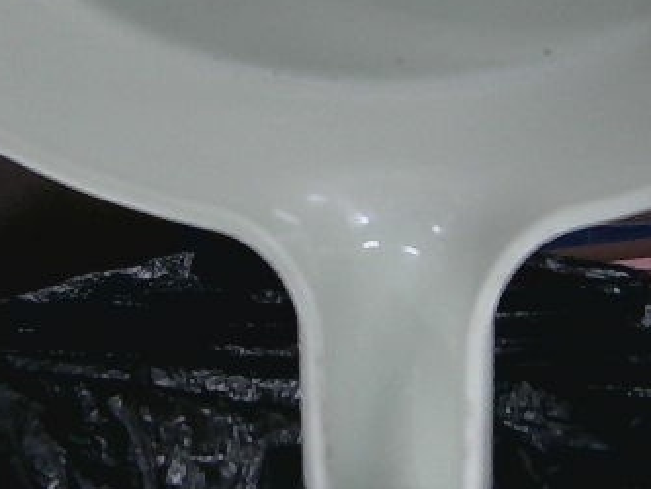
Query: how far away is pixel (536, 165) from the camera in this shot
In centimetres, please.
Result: 17.1
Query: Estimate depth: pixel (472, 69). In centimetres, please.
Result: 20.0
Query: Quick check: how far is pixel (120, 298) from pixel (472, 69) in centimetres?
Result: 14.2
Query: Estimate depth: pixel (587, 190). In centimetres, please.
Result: 16.0
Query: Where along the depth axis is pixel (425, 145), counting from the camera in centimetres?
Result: 18.1
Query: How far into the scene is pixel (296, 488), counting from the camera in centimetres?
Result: 14.5
